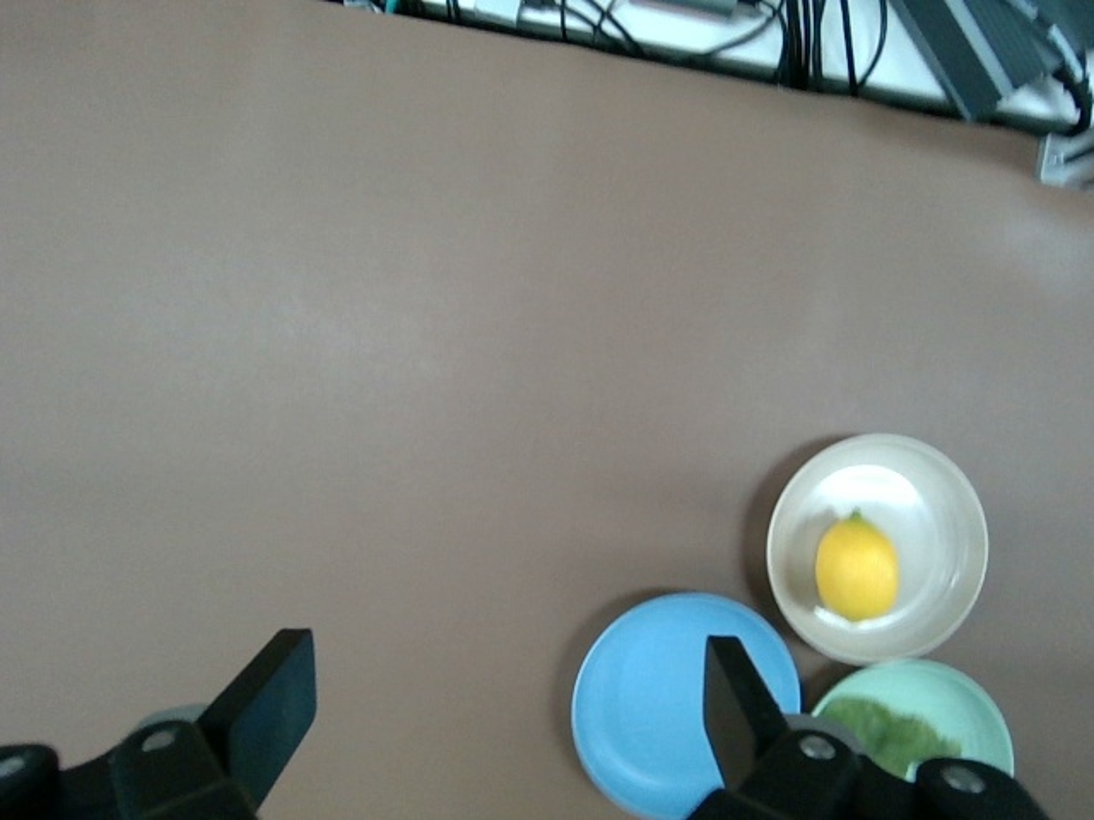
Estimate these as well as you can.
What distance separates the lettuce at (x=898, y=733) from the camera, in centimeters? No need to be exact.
Roughly 58 cm.
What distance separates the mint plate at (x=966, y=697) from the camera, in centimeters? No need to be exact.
Roughly 58 cm.
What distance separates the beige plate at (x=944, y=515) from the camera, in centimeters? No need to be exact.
Roughly 58 cm.
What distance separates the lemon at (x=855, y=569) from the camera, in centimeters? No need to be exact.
Roughly 54 cm.
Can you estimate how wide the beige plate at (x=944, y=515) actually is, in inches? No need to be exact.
That'd be about 8 in.
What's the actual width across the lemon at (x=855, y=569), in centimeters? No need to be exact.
Close to 7 cm.
